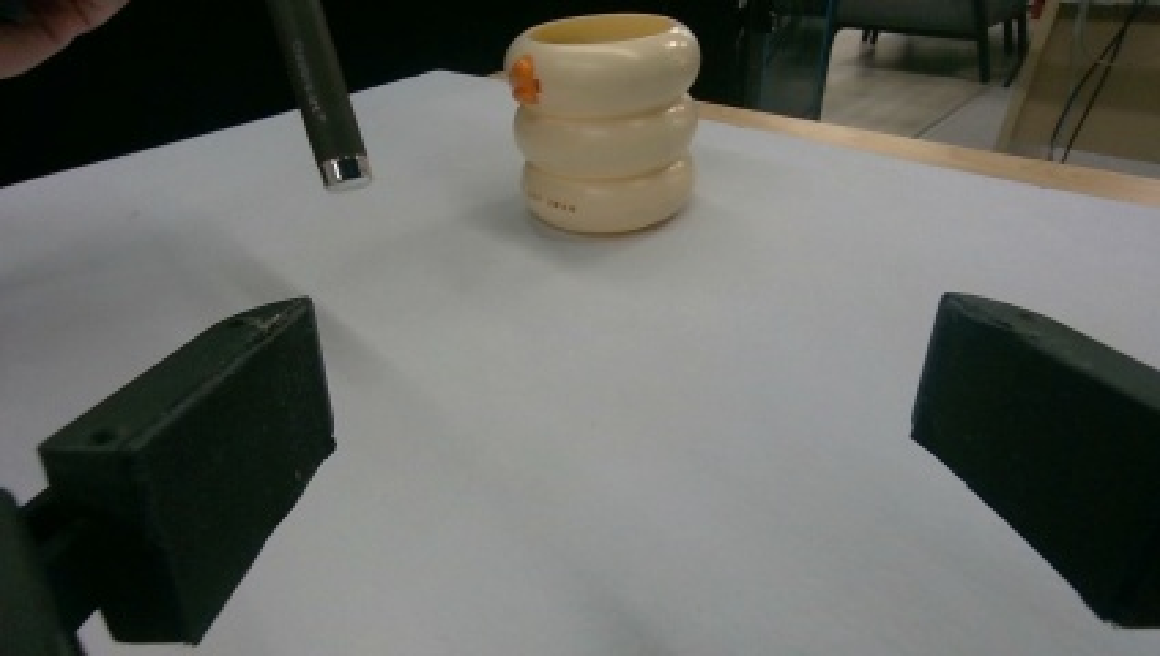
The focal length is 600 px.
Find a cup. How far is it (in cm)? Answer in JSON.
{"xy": [603, 69], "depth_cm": 27.6}
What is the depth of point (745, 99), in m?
1.58
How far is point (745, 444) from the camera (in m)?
0.20
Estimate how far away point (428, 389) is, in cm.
24.1
